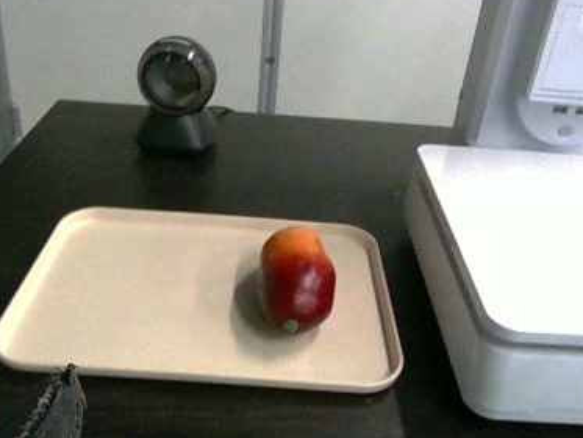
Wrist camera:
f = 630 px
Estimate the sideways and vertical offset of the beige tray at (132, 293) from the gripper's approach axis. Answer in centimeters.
12.3 centimeters left, 23.1 centimeters down
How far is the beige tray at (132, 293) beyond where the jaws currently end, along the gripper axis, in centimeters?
roughly 35.5 centimeters
